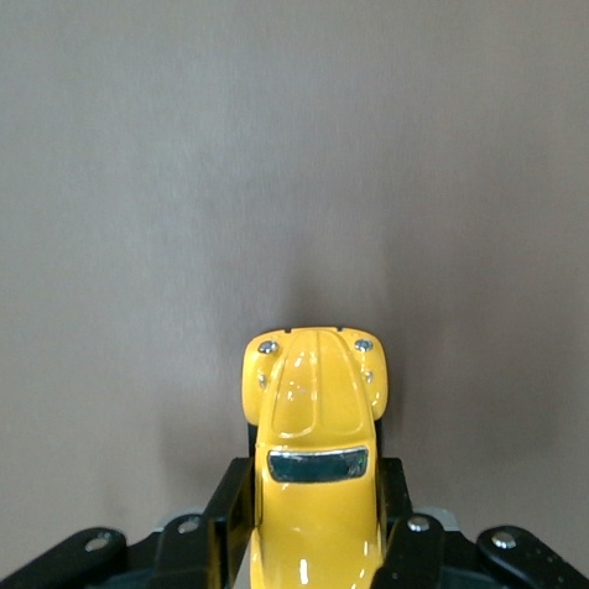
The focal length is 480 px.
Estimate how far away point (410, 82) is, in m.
0.154
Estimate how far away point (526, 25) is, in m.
0.155
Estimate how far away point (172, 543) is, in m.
0.109
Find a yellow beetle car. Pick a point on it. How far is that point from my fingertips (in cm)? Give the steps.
Where the fingertips would meet: pixel (315, 483), depth ≈ 16.4 cm
Yellow beetle car: pixel (314, 382), depth ≈ 14.1 cm
Forward = object depth - fingertip depth = 14.1 - 16.4 = -2.3 cm
Right of the fingertips ≈ 0.1 cm
Down from the fingertips ≈ -3.9 cm
Distance = √(forward² + right² + down²) = √((-2.3)² + 0.1² + (-3.9)²) = 4.5 cm
